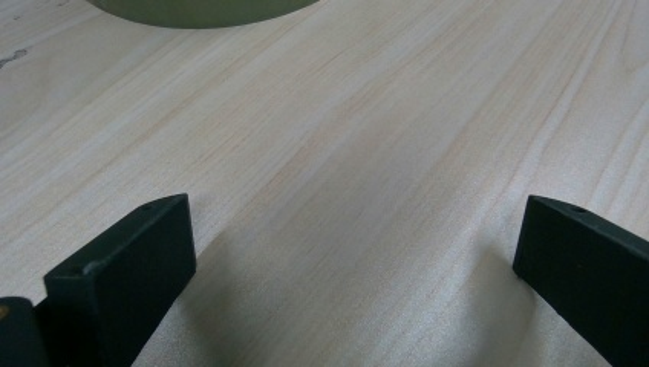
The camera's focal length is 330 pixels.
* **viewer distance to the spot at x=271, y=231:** 104 mm
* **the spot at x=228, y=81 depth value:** 131 mm
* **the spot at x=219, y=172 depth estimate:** 113 mm
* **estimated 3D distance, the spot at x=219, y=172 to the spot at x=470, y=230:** 84 mm
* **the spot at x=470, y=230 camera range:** 104 mm
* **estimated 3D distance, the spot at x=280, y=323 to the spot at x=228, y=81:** 91 mm
